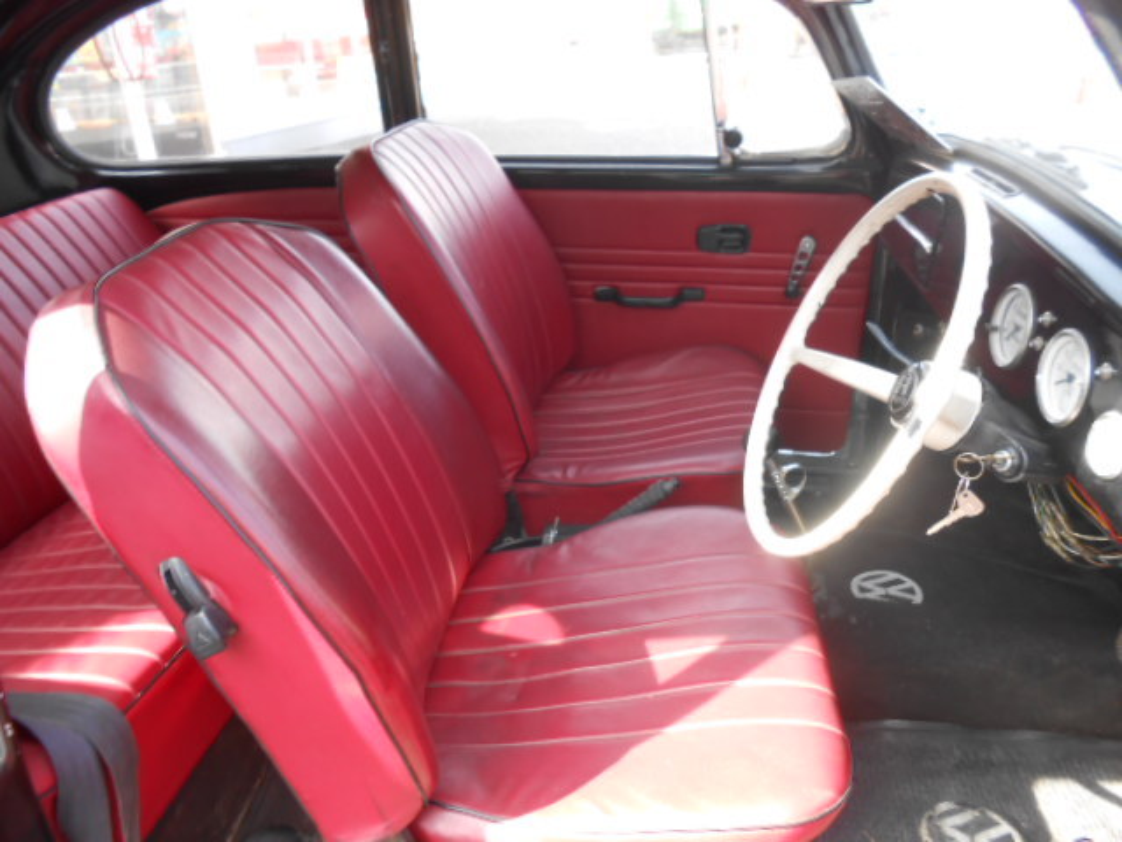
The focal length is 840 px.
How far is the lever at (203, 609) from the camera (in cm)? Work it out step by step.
Edge pixels: (173, 557), (221, 652)
Real size ≈ 8.6 cm
Size in pixels = sqrt((221 - 173)^2 + (652 - 557)^2) = 106 px
Distance from the camera = focal length * real size / size in pixels = 840 * 8.6 / 106 = 68.2 cm
